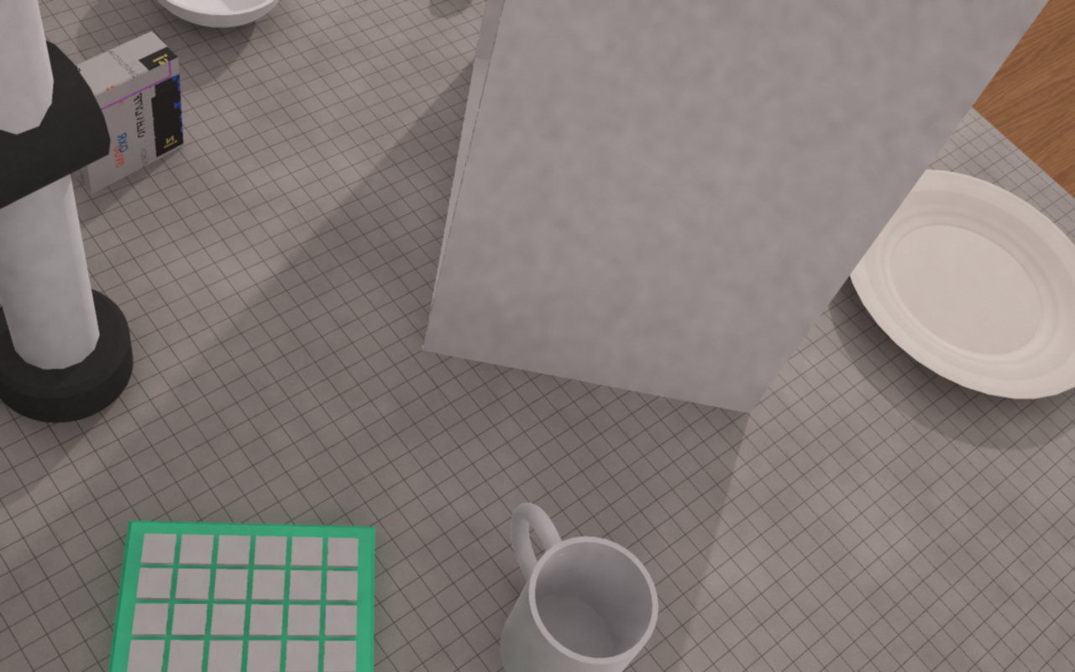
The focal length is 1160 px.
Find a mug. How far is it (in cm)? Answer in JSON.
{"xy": [575, 602], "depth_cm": 65.1}
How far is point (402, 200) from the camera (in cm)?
79.0
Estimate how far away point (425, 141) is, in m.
0.82
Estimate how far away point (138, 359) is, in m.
0.68
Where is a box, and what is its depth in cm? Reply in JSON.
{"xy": [134, 107], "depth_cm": 71.2}
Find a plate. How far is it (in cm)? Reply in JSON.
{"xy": [975, 287], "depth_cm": 85.2}
